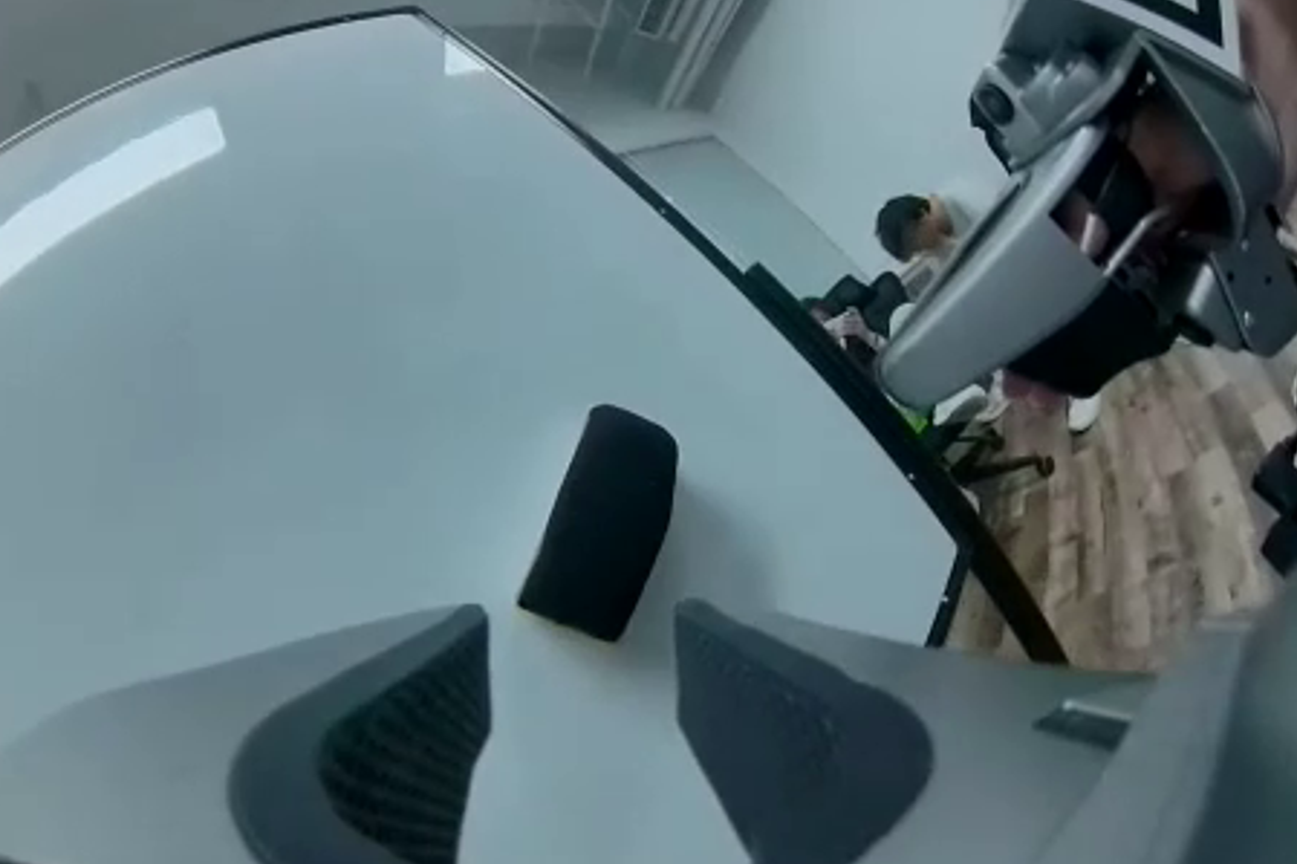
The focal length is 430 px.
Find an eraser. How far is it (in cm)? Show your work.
Location: (602, 521)
Edge pixels: (556, 503), (661, 545)
Size in pixels = sqrt((661 - 556)^2 + (545 - 503)^2) = 113 px
True size: about 5.1 cm
Distance = focal length * true size / size in pixels = 430 * 5.1 / 113 = 19.4 cm
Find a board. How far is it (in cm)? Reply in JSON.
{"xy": [189, 319], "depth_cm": 19.8}
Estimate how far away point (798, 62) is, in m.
2.414
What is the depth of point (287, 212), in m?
0.249
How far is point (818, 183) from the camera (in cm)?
271.7
